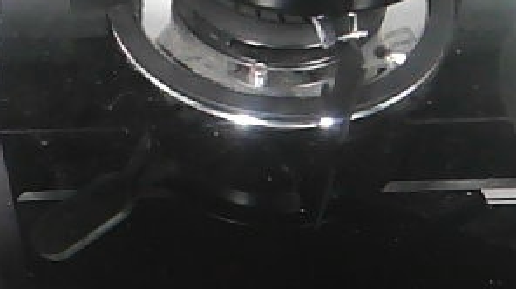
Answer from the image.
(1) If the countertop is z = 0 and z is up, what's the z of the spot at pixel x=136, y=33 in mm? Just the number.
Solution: 17
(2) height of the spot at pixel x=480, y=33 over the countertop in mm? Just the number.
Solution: 0
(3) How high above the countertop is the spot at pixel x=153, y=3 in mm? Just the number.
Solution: 19
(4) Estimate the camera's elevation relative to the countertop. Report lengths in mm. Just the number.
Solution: 311
